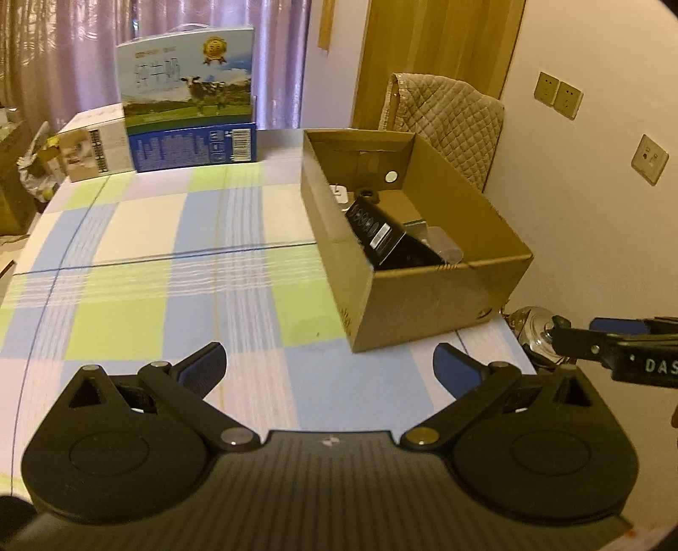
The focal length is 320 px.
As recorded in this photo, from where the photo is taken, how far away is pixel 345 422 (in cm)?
30.1

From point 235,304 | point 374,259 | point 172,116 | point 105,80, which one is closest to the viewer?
point 374,259

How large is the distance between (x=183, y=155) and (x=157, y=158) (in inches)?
2.39

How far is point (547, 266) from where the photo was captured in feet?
2.552

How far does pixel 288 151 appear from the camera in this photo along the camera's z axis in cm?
69.2

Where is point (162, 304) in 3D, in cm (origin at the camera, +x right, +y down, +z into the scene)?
(-22.3, 4.7, 37.5)

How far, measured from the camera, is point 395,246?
32.0 centimetres

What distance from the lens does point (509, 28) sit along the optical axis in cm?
64.5

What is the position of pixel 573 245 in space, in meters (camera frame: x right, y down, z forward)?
(0.663, -0.064, 0.680)

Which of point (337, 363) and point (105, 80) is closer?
point (337, 363)

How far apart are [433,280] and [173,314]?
12.30 inches

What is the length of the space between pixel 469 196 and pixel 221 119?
0.483 m

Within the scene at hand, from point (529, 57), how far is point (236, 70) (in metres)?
0.844

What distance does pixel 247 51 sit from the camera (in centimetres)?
47.0

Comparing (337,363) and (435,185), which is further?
(435,185)

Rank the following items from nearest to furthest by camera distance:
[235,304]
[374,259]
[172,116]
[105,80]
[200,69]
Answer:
[374,259], [235,304], [200,69], [172,116], [105,80]

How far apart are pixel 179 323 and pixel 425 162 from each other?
468 mm

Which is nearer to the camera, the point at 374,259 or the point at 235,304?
the point at 374,259

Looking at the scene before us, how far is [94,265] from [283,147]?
1.613 feet

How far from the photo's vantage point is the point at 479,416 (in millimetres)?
67

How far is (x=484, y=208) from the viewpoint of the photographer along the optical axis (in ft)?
1.289

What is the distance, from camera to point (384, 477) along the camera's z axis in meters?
0.048

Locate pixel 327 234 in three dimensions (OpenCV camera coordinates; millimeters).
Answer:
(-5, -44, 403)
